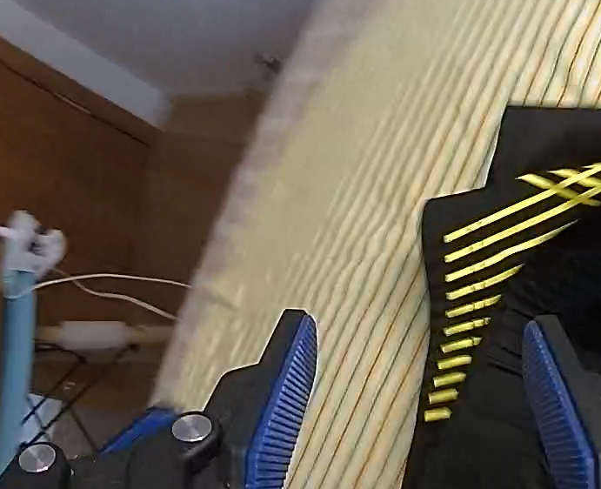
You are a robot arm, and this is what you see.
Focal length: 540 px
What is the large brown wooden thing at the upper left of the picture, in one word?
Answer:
Door
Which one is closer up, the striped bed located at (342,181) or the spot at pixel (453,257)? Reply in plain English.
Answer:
The closer one is the spot at pixel (453,257).
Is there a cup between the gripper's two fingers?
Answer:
No, there's no cup.
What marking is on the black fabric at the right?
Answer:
Yellow stripes
